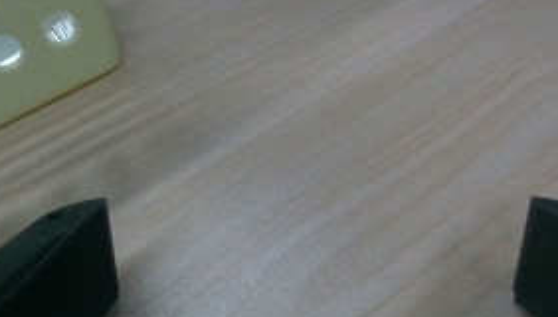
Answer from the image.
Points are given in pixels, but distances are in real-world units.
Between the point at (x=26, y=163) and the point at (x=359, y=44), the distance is 11 centimetres.
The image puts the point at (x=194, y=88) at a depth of 13 centimetres.
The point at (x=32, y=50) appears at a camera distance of 11 centimetres.
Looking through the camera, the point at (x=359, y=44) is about 15 centimetres away.
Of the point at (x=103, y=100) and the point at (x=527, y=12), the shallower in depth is the point at (x=103, y=100).
